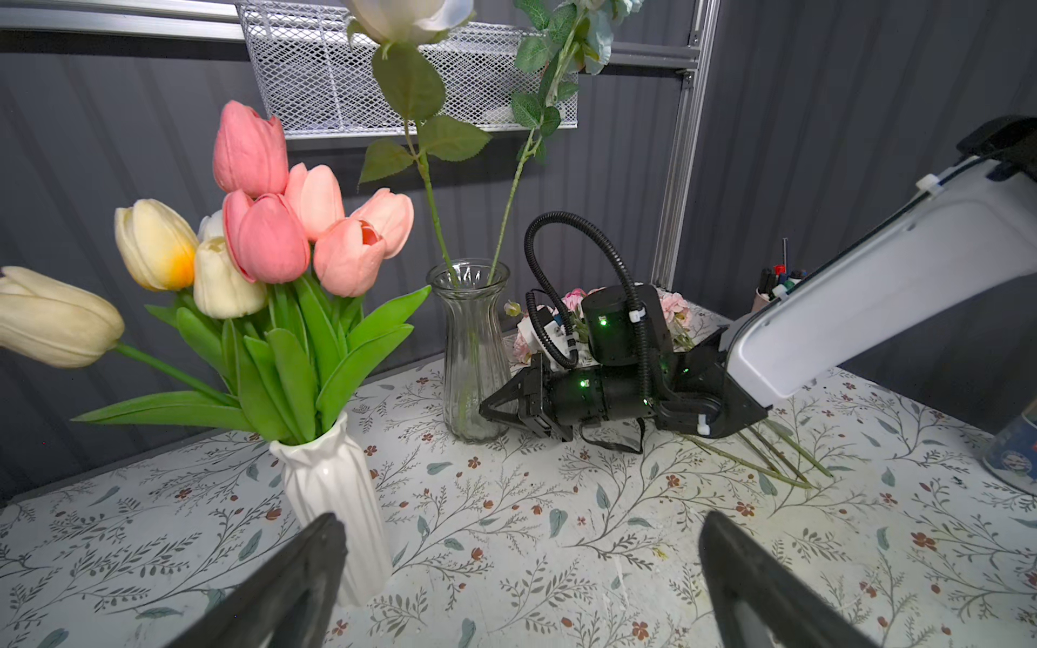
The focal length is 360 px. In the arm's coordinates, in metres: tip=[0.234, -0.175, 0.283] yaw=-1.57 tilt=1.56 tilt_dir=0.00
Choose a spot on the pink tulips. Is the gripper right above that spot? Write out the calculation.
Pink tulips: pixel (263, 236)
Going straight down, the gripper lands: below the image
Gap right in the image ≈ -0.123 m
Gap up in the image ≈ 0.116 m
Image right, in the arm's axes = (cos(yaw), sin(yaw)) = (cos(-1.57), sin(-1.57)) = (0.001, -1.000)
Image up, in the arm's axes = (-sin(yaw), cos(yaw)) = (1.000, 0.001)
Move = gap right × image right + gap up × image up = -0.123 × (0.001, -1.000) + 0.116 × (1.000, 0.001) = (0.116, 0.123) m
Goal = tip + move = (0.234, -0.175) + (0.116, 0.123) = (0.350, -0.052) m
Length of the move = √(0.116² + 0.123²) = 0.169 m
Lined up (within 0.02 m)? 0.169 ≥ 0.02, so no
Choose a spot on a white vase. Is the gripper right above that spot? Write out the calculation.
White vase: pixel (330, 494)
Going straight down, the gripper lands: below the image
Gap right in the image ≈ -0.143 m
Gap up in the image ≈ 0.122 m
Image right, in the arm's axes = (cos(yaw), sin(yaw)) = (cos(-1.57), sin(-1.57)) = (0.001, -1.000)
Image up, in the arm's axes = (-sin(yaw), cos(yaw)) = (1.000, 0.001)
Move = gap right × image right + gap up × image up = -0.143 × (0.001, -1.000) + 0.122 × (1.000, 0.001) = (0.122, 0.143) m
Goal = tip + move = (0.234, -0.175) + (0.122, 0.143) = (0.356, -0.032) m
Length of the move = √(0.122² + 0.143²) = 0.188 m
Lined up (within 0.02 m)? 0.188 ≥ 0.02, so no
